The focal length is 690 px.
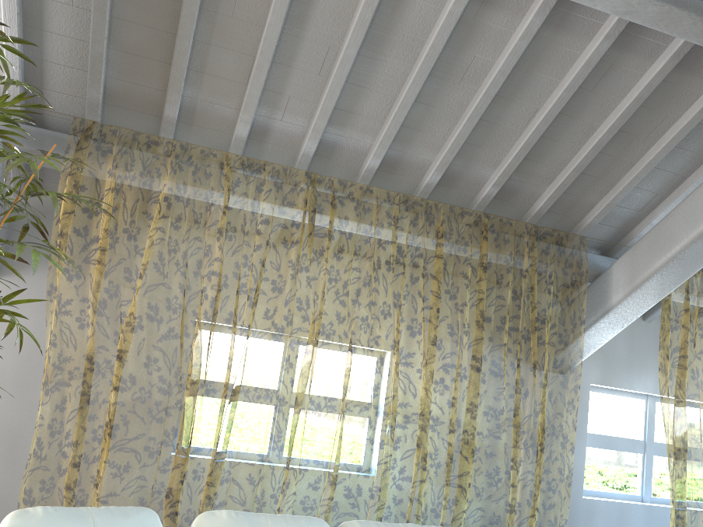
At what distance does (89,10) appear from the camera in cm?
359

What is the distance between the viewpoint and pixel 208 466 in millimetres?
7882

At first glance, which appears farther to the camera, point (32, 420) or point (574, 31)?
point (32, 420)

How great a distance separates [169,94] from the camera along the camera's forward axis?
395 centimetres

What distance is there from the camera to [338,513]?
9.09 metres

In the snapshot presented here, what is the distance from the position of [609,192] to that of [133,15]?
324 cm

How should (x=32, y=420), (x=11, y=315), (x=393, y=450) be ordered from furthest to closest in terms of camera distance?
(x=393, y=450), (x=32, y=420), (x=11, y=315)

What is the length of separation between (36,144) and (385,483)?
10.4 metres

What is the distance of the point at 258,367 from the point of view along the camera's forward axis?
980 centimetres

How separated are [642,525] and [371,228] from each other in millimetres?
5064

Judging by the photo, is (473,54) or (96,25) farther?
(473,54)

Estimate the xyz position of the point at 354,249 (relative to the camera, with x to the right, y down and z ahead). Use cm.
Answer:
(5, -22, 1030)

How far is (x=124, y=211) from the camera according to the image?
405 inches

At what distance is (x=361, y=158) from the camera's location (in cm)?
448

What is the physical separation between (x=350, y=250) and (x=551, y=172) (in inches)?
232

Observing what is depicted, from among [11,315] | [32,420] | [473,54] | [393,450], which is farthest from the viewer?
[393,450]

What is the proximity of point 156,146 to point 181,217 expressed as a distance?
1.12 meters

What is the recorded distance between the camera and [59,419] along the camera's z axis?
9.43 metres

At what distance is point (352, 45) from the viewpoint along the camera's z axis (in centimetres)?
370

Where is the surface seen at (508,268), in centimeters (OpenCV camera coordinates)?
(235, 8, 1027)

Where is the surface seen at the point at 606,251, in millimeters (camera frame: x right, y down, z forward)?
(1972, -93, 5317)

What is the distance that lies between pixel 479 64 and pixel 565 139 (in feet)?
2.82

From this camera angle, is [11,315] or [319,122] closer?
[11,315]
